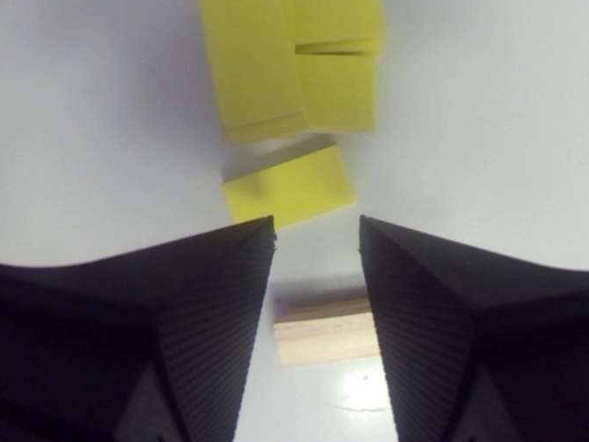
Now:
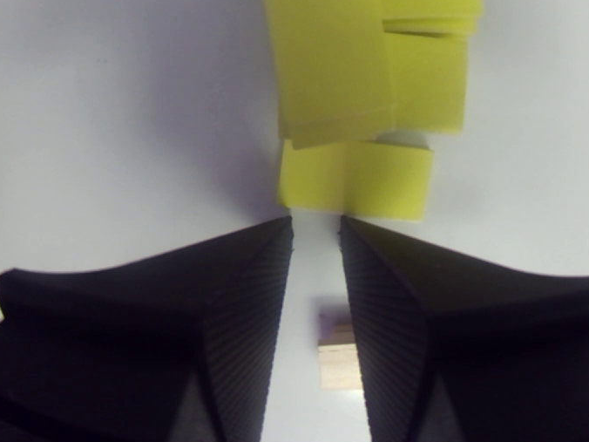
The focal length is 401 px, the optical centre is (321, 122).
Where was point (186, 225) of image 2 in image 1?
[159, 225]
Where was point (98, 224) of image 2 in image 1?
[87, 229]
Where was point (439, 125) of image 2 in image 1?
[353, 125]
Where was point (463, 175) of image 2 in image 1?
[390, 171]
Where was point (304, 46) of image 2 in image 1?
[233, 67]
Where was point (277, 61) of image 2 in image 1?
[214, 80]
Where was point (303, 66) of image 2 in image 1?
[232, 82]
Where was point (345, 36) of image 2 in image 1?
[262, 58]
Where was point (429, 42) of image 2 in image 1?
[340, 59]
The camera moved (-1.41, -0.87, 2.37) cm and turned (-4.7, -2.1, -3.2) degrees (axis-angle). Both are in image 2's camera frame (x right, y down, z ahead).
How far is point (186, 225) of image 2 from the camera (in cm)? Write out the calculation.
Match in image 1: (159, 225)
Lens distortion: too large to triangulate
Estimated depth ≈ 11.6 cm
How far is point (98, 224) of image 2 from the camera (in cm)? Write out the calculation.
Match in image 1: (87, 229)
Lens distortion: too large to triangulate
Estimated depth ≈ 11.7 cm
